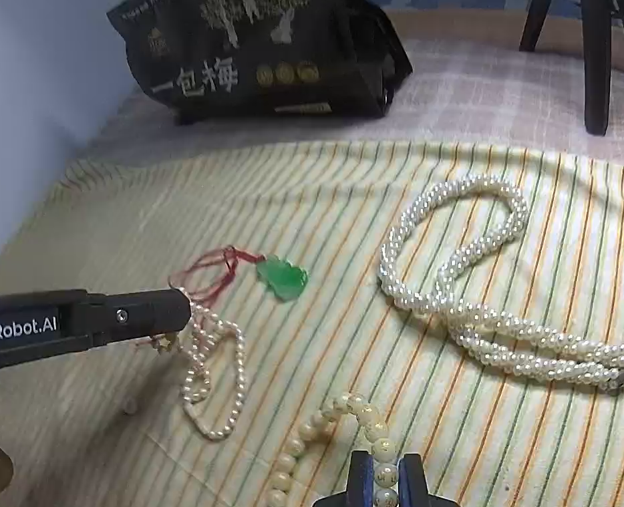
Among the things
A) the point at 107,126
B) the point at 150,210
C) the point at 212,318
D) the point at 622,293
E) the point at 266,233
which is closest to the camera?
the point at 622,293

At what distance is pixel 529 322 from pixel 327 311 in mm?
89

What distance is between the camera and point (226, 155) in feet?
0.986

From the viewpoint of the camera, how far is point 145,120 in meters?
0.440

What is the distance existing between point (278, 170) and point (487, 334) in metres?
0.169

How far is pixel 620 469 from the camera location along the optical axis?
3.88 inches

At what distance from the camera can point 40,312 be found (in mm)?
89

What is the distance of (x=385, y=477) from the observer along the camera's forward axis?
113mm

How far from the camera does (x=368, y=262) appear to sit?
195 mm

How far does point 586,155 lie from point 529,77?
3.96 inches

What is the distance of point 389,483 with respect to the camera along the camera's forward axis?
4.43 inches

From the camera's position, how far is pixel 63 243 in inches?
13.14

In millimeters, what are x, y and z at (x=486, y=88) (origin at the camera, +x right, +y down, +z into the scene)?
(118, -127, 266)

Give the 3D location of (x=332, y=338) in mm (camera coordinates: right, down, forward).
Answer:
(9, 37, 176)

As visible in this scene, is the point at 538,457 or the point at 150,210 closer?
the point at 538,457

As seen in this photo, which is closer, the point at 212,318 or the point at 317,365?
the point at 317,365

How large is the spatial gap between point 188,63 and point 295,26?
11.7cm

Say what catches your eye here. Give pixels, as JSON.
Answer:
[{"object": "thin pearl strand", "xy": [214, 373]}, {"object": "round-beaded cream bracelet", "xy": [307, 439]}]
